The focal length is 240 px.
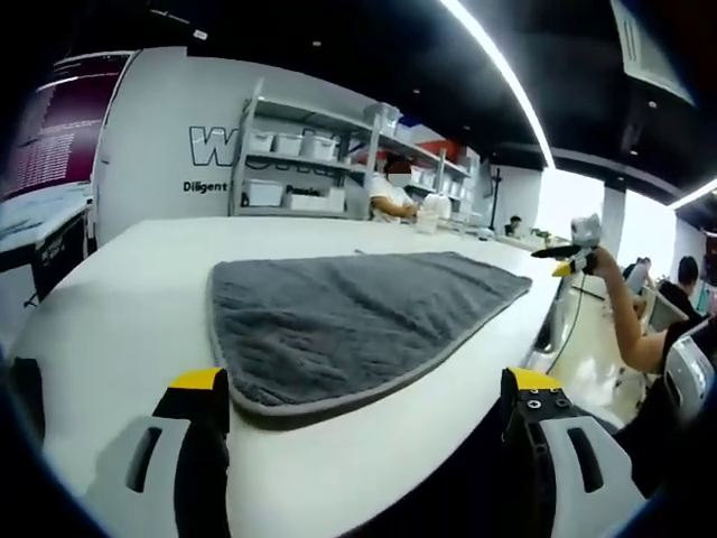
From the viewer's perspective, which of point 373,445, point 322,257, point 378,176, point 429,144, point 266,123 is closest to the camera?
point 373,445

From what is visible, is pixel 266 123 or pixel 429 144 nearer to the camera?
pixel 266 123

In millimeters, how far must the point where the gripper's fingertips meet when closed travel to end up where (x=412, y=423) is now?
65

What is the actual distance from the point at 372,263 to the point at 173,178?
2.62 meters

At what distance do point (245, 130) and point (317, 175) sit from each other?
1.34 meters

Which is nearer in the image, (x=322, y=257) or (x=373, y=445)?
(x=373, y=445)

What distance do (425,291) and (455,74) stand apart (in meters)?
3.37

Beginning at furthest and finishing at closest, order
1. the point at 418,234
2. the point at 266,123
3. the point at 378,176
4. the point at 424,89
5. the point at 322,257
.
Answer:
the point at 424,89 > the point at 266,123 > the point at 378,176 > the point at 418,234 > the point at 322,257

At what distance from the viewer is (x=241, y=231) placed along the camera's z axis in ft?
2.24

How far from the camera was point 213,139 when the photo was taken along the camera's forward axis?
1.97 m

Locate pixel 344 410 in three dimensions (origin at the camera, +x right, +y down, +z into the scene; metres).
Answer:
(-0.012, 0.095, 0.138)

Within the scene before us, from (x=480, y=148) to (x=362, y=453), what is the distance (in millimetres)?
6249

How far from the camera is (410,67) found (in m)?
2.21

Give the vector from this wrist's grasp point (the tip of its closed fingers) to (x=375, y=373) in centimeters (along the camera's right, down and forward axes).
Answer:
(1.3, 3.3, 5.1)

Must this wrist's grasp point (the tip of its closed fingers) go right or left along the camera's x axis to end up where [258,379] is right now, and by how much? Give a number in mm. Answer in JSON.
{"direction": "left", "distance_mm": 71}

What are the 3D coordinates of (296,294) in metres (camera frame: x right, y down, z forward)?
(-0.084, 0.033, 0.292)

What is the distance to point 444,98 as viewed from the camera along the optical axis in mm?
2892

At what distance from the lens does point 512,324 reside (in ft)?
0.96

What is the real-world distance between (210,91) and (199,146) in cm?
69.3

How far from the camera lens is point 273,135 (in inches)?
82.64

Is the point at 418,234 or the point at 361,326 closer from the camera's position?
the point at 361,326

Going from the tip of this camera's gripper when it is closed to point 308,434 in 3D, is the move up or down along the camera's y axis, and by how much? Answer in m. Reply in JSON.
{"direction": "down", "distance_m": 0.049}

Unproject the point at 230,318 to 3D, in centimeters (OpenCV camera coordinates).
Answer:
(-13.1, 5.0, 20.4)

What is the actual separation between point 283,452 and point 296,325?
0.434 feet

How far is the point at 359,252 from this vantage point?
1.903 feet

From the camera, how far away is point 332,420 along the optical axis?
0.421 feet

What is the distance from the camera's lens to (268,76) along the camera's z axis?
2050mm
